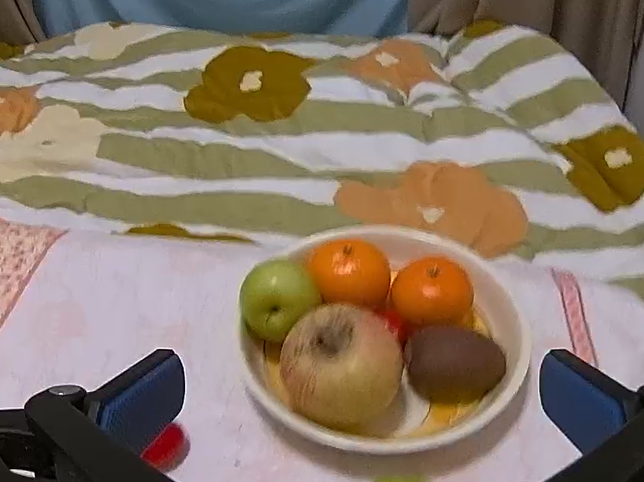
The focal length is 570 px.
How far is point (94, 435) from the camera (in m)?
0.074
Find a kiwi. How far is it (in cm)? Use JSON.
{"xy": [456, 362], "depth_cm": 34.3}
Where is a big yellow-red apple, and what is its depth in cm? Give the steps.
Pixel: (341, 365)
Opposite edges: (279, 354), (402, 381)
Span in the image = √((402 - 279)² + (381 - 354)²) = 126 px
Physical span ≈ 7.2 cm
Distance = focal length × physical span / span in the image = 570 × 7.2 / 126 = 32.6 cm
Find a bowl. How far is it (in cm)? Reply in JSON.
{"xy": [510, 388], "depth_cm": 32.9}
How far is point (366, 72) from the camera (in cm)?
113.8
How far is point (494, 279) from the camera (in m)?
0.410
